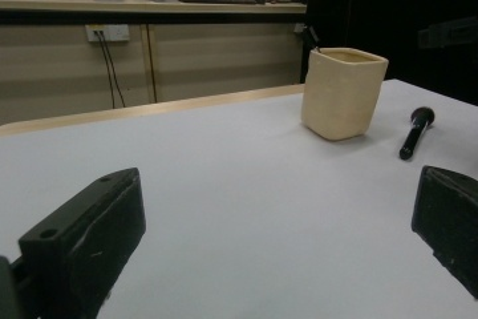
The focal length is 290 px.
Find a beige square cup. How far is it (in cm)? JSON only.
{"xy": [345, 69], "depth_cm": 34.2}
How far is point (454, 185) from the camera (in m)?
0.08
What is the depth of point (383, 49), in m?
1.17
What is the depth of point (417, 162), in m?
0.36
